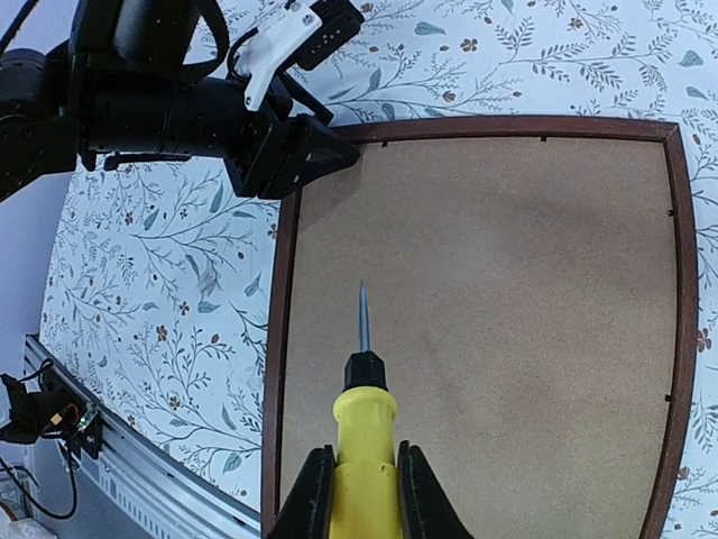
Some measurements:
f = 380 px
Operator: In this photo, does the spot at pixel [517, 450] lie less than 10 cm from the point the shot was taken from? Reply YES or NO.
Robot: NO
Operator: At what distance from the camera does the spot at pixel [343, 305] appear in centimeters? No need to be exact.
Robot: 30 cm
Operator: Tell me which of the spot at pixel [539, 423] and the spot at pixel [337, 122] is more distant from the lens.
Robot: The spot at pixel [337, 122]
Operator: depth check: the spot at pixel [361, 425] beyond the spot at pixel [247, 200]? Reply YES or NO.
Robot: NO
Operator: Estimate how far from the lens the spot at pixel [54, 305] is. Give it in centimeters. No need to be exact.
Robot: 49 cm
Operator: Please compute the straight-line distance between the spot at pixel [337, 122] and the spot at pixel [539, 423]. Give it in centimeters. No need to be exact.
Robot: 30 cm
